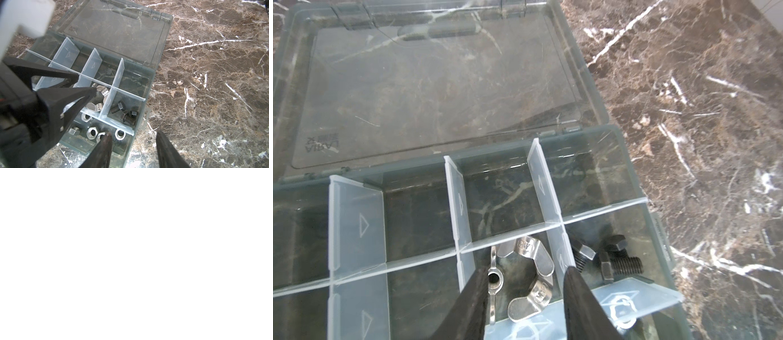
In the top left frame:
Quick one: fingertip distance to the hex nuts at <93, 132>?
That's about 0.168 meters.
